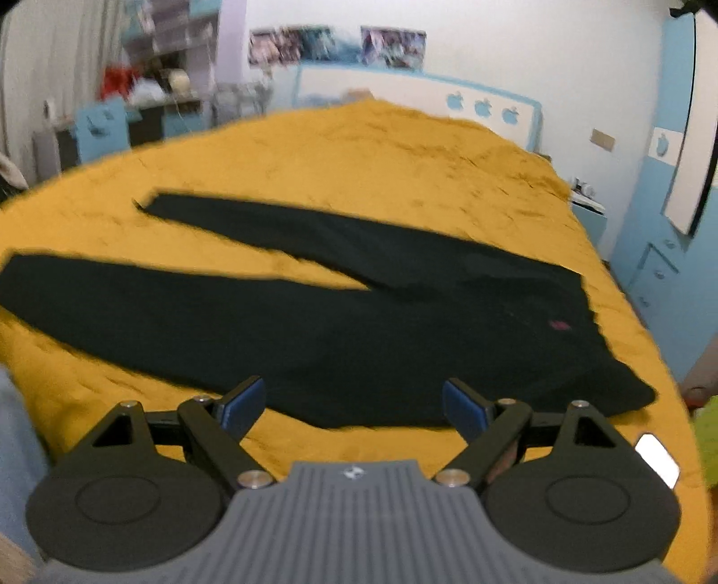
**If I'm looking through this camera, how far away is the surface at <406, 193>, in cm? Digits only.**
81.4

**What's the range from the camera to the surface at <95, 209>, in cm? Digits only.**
54.1

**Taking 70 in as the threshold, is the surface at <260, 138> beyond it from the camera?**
No

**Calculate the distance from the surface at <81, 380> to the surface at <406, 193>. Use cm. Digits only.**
78.3

